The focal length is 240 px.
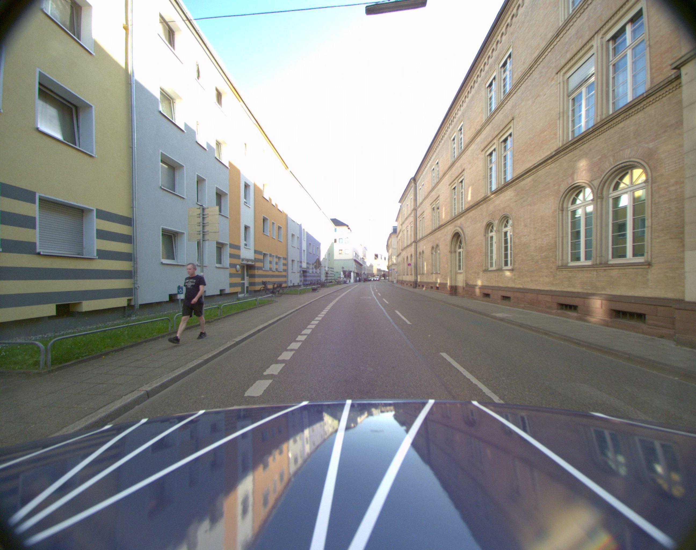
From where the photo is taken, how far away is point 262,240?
18.1m

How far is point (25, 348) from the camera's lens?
5160mm

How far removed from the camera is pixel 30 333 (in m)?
5.26

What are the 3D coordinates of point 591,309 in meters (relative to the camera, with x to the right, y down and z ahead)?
(7.36, 0.96, 7.41)

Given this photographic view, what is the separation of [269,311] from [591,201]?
1249 centimetres

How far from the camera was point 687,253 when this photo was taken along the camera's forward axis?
498 centimetres

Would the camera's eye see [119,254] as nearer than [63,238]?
No

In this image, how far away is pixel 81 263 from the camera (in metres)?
6.33

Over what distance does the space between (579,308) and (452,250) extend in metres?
11.9

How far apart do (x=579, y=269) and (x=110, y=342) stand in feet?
43.5

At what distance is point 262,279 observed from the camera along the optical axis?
18.1 m

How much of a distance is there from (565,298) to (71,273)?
47.8 feet

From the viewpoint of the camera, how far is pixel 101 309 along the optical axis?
271 inches

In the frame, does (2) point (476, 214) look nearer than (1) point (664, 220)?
No

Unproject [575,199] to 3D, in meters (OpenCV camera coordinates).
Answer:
(7.69, -2.67, 8.33)

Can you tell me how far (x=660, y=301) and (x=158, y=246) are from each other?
14677 mm

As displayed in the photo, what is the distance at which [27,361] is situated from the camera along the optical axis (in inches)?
167

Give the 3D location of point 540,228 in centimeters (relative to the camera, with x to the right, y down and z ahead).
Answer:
(751, -193, 960)

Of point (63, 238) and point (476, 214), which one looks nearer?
point (63, 238)

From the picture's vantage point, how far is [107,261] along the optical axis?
23.1 feet

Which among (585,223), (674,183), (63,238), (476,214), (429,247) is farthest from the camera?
(429,247)

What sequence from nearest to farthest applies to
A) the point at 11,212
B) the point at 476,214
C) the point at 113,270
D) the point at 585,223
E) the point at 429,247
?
the point at 11,212 → the point at 113,270 → the point at 585,223 → the point at 476,214 → the point at 429,247

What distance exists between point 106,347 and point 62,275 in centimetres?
253
